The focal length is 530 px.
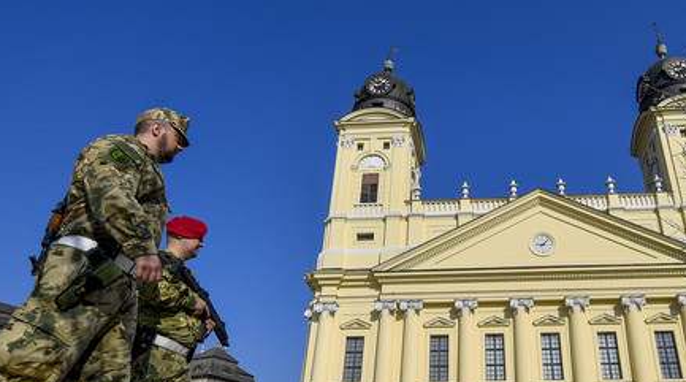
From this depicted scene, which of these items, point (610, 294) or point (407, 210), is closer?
point (610, 294)

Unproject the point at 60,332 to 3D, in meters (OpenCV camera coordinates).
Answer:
(-1.22, 0.62, 2.42)

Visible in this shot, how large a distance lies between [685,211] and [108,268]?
2742 centimetres

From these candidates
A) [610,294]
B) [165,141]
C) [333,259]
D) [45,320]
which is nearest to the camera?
[45,320]

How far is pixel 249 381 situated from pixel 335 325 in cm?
3505

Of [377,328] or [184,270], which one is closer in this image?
[184,270]

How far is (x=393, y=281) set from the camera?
2379 cm

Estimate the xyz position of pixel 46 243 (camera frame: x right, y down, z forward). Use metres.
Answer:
(-1.53, 0.28, 2.93)

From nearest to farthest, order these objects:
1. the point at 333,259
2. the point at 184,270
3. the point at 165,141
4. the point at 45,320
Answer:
the point at 45,320, the point at 165,141, the point at 184,270, the point at 333,259

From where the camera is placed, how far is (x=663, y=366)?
20.1 meters

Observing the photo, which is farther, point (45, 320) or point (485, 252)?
point (485, 252)

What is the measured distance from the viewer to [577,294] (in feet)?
71.3

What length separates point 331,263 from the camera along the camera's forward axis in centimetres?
2569

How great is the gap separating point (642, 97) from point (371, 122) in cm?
1641

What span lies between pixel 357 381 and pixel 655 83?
2439 centimetres

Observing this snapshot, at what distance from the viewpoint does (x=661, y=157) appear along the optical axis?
26.4 m

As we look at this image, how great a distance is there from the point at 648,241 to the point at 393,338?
12103 millimetres

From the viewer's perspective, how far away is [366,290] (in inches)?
965

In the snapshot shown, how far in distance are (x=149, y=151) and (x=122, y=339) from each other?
3.48ft

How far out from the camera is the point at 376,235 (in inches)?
1046

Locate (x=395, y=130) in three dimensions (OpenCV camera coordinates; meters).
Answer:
(3.02, -3.29, 29.60)

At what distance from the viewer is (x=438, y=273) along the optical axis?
2326 centimetres

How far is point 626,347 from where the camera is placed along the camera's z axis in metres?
20.6
